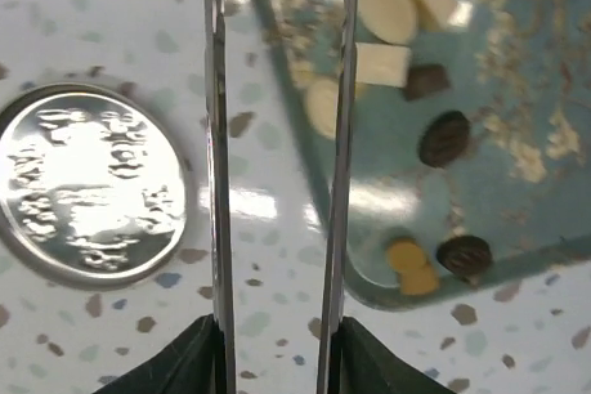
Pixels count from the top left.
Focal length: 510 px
Q: To get farther from the lid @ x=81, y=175, which way should the gripper slide sideways in the camera's view, right or left?
[a] right [b] left
A: [a]
Q: Which vertical edge of the picture, left or right, is nearest to the lid?
[a] left [b] right
A: [a]
Q: If the tray @ x=562, y=58 were nudged toward the picture's centre line, which way would it travel, left or right?
[a] right [b] left
A: [b]
